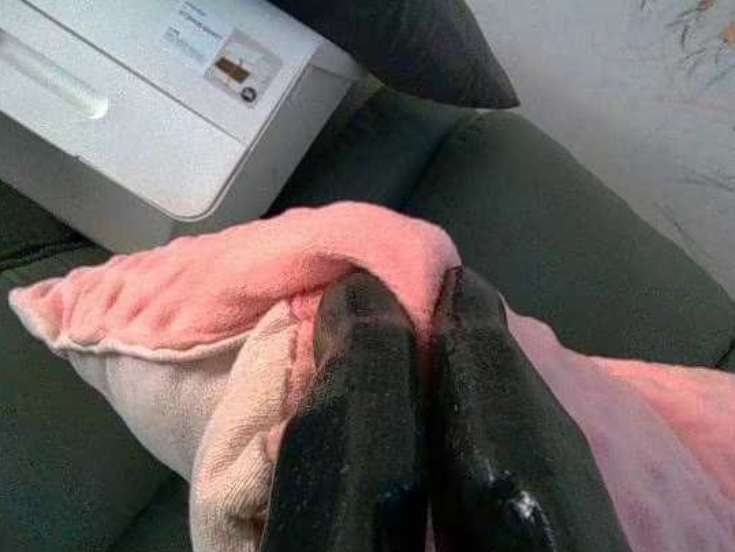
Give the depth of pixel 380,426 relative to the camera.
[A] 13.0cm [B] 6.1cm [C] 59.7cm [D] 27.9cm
B
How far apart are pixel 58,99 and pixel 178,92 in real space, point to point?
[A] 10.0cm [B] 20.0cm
A
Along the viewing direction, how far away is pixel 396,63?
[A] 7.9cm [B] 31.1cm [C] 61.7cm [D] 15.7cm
C
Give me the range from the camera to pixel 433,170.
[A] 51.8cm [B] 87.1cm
B
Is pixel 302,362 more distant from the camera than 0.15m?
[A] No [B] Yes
A
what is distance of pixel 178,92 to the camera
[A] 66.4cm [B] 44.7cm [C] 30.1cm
B
